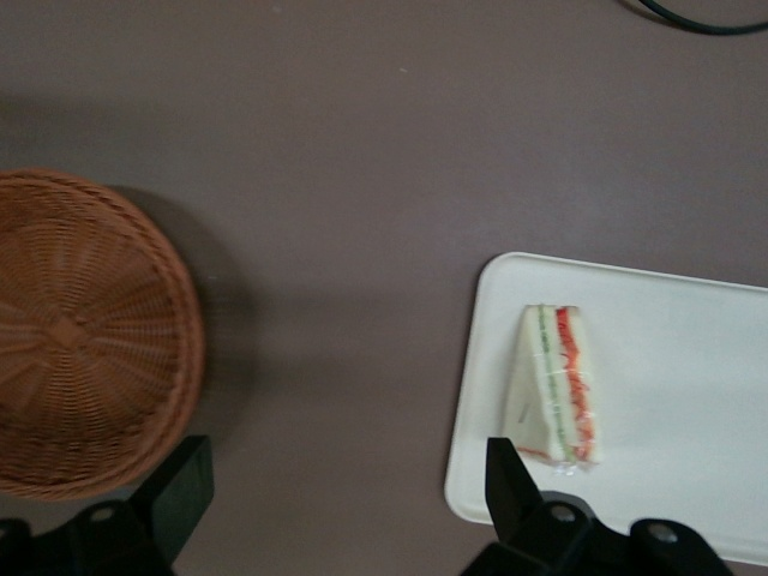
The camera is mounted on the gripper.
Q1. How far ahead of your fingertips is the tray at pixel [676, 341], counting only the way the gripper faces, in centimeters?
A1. 26.7

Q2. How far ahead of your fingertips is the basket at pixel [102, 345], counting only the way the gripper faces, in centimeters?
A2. 27.1

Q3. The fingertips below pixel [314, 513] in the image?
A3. no

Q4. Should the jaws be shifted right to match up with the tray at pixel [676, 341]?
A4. yes

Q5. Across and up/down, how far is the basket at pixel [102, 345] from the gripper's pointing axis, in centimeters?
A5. left by 25.4; down by 4.1

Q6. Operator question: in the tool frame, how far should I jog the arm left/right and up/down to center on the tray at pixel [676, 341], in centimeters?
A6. right by 28.5; down by 3.7

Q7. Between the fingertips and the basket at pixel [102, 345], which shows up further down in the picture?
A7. the fingertips

